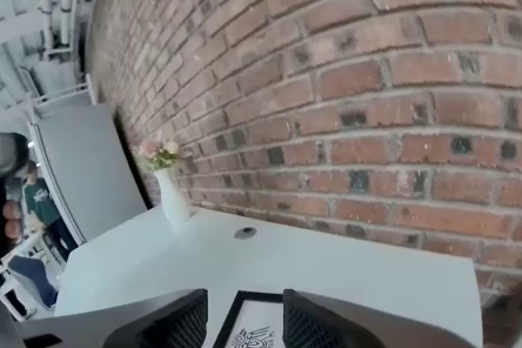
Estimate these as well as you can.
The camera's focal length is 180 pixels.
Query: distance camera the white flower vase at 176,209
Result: about 645 mm
